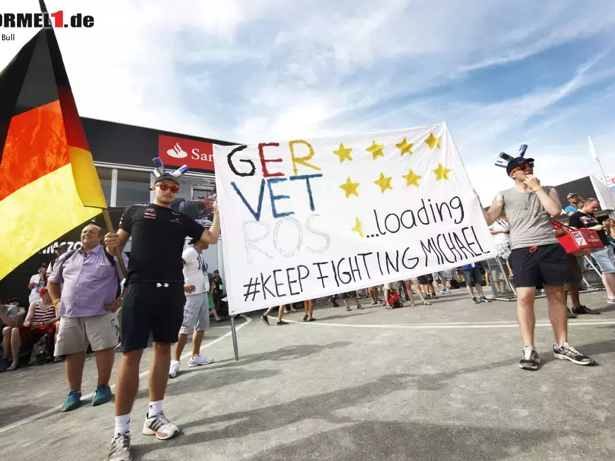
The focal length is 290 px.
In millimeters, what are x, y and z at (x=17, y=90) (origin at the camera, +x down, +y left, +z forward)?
(-1410, 2906, 3005)

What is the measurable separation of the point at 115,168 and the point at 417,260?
20.0 m

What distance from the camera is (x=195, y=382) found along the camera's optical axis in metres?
3.57

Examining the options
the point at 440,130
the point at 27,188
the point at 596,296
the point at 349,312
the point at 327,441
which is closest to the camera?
the point at 327,441

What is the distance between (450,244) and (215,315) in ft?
32.7

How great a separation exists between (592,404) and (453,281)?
45.2 ft

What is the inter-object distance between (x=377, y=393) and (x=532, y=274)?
192 cm

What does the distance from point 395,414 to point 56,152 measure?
13.1 feet

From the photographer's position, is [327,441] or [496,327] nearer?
[327,441]

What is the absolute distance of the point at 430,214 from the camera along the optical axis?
347 cm

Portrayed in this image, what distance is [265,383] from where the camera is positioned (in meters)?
3.17

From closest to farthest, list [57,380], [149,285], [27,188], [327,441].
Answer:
[327,441] < [149,285] < [27,188] < [57,380]

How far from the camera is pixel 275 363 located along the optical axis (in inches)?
155

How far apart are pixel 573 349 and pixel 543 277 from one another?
26.1 inches

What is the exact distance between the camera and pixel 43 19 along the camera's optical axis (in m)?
2.86

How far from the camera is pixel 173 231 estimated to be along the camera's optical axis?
265 centimetres

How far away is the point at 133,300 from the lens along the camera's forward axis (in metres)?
2.32

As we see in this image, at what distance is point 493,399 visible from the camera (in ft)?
6.99

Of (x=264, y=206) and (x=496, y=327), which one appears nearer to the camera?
(x=264, y=206)

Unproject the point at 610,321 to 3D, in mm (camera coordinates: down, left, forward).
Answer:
(1199, -3997, 3816)

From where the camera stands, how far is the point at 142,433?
2.35 m

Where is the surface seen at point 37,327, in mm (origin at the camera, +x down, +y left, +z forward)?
(2201, 6102, 6766)

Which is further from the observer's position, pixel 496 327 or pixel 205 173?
pixel 205 173
